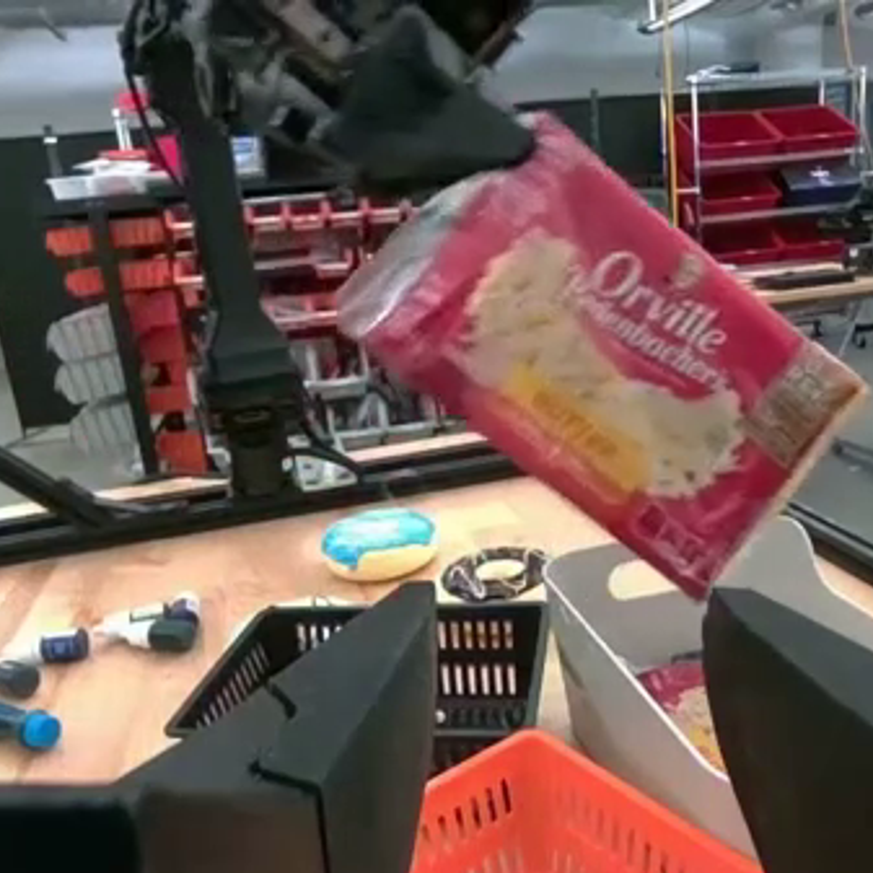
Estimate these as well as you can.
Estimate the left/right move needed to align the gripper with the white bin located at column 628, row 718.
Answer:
4.0cm to the right
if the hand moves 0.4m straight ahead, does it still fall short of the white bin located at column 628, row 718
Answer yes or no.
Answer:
no
